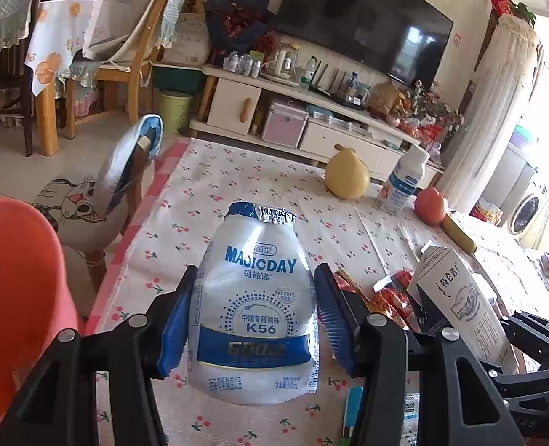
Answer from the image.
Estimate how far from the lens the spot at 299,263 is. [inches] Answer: 4.6
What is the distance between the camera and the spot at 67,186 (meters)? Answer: 0.481
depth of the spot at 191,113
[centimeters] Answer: 138.9
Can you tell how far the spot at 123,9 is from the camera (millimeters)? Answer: 743
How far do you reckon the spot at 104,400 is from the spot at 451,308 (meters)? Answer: 0.244
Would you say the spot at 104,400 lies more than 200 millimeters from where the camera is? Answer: No.
